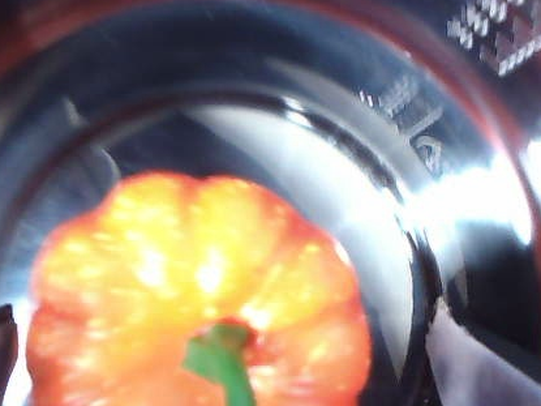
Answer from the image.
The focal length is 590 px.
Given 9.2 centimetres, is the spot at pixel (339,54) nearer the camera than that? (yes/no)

No.

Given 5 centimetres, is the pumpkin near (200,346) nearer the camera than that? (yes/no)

No.

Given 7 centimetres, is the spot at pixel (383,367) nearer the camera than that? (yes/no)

No.

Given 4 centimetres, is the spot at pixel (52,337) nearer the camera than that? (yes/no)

No.

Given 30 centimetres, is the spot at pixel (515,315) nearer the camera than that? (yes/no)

Yes.

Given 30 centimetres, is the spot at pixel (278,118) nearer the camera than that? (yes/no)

Yes.

